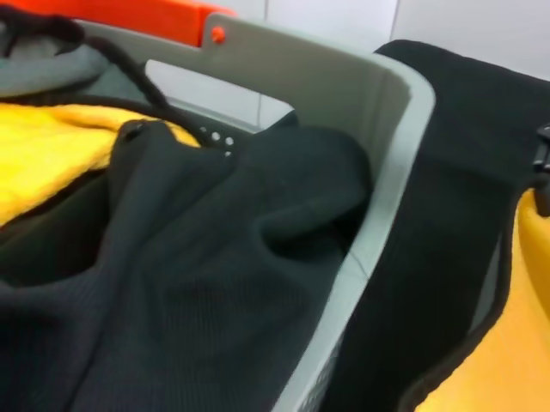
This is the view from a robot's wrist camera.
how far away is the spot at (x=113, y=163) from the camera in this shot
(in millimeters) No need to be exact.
171 mm.

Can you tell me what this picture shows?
It shows a close view of a grey plastic basket with an orange part on its rim, holding dark and yellow fabric, with more black and yellow-orange material beside it.

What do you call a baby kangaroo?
A joey

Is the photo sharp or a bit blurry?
It's a bit soft and blurry overall.

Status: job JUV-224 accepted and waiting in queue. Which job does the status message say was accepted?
The accepted job is JUV-224.

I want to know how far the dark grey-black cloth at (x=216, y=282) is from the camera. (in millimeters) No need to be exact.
144 mm.

